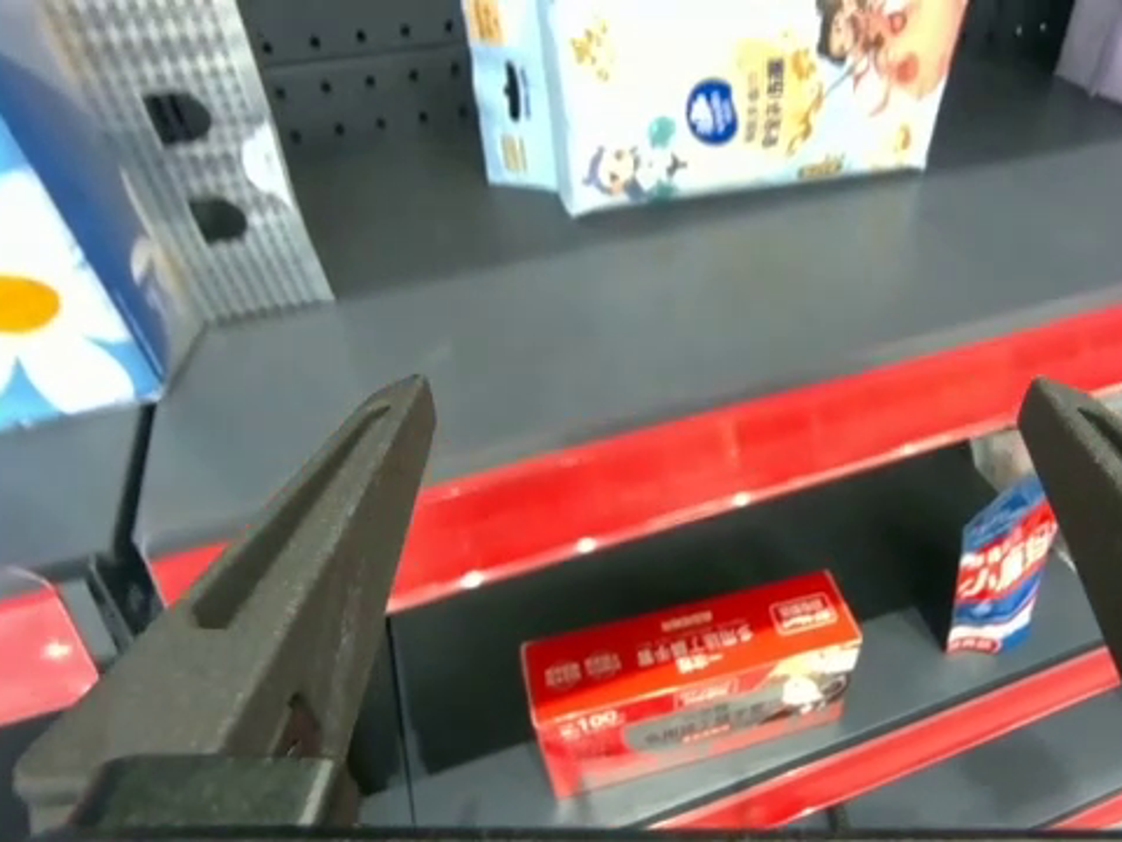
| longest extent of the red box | 236 mm. |
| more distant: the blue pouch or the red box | The blue pouch. |
